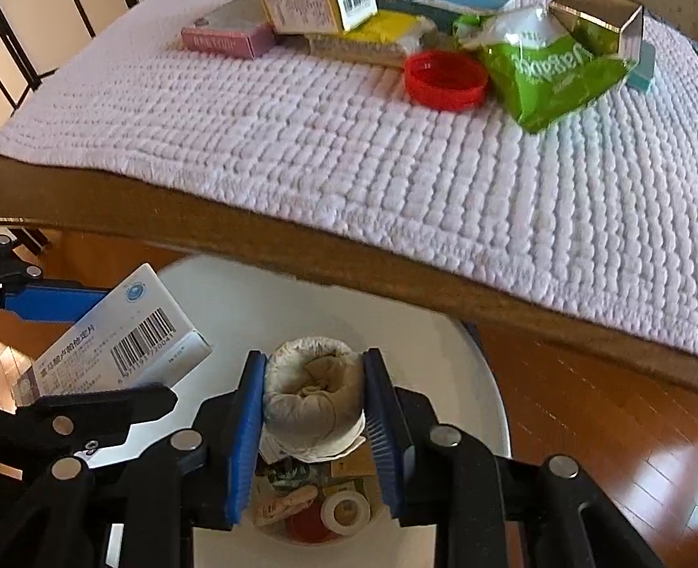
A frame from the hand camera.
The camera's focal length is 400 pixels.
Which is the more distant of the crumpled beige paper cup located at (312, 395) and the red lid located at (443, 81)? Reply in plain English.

The red lid, I'd say.

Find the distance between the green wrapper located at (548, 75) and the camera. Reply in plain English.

18.1 cm or so.

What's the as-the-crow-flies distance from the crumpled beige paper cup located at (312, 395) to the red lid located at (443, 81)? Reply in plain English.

Estimated: 18.0 cm.

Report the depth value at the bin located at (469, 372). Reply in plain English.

About 20.8 cm from the camera.

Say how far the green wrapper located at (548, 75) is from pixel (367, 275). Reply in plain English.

It comes to 15.7 cm.

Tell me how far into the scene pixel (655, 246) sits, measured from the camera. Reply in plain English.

Its depth is about 14.5 cm.

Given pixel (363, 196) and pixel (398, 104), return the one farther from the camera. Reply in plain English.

Pixel (398, 104) is further away.

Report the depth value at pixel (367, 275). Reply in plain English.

Maybe 15.3 cm.

